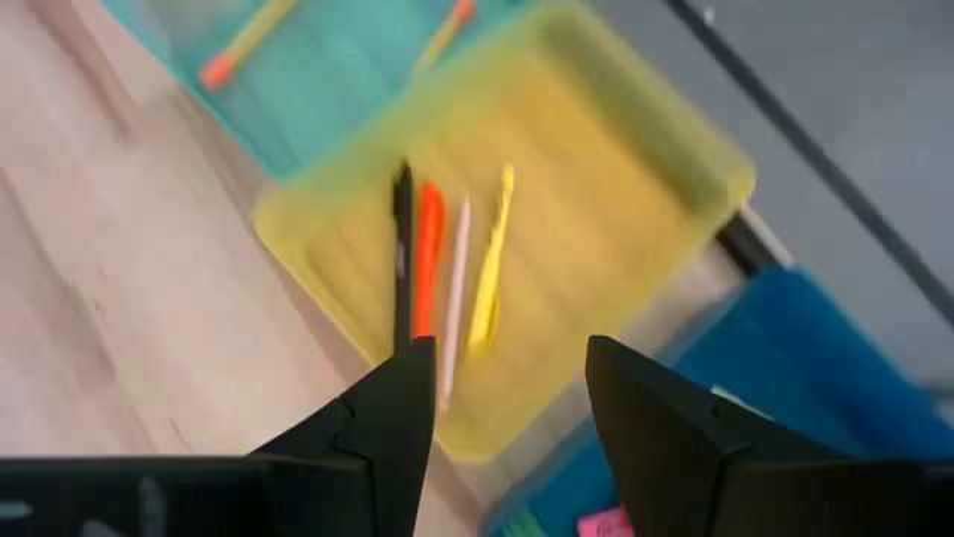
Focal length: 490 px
Prompt: how much left or right till im lined up with the teal bin @ (322, 75)
Reply in plain English.
Response: My estimate is 12.9 cm to the left.

Prompt: How far do I shift left or right to line up with the yellow bin @ (547, 103)? Reply in plain English.
Response: Close to 4.6 cm to the right.

Prompt: Find: distance between gripper tips and the white pencil @ (449, 358). Reply in plain English.
Response: Roughly 21.5 cm.

Prompt: Tell me the up/down offset of the yellow pencil @ (224, 64) relative to the end effector's line of sight in the wrist image. Reply in plain English.
Response: Jog 7.3 cm up.

